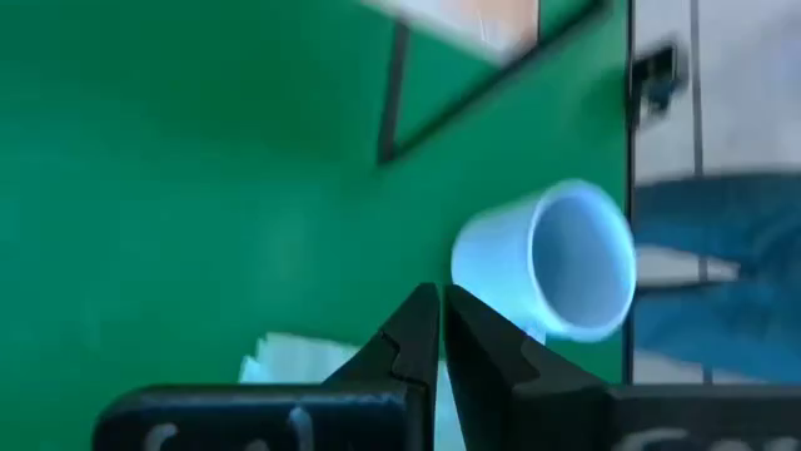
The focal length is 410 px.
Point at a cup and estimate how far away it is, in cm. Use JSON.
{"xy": [543, 261], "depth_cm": 29.7}
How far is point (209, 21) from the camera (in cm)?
24.6
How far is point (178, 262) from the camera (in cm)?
22.0
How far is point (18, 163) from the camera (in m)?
0.196
